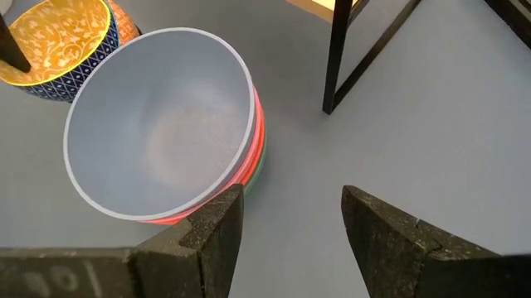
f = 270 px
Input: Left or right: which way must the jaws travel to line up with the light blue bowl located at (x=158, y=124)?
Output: left
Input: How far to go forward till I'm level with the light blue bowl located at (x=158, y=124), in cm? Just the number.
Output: 15.6
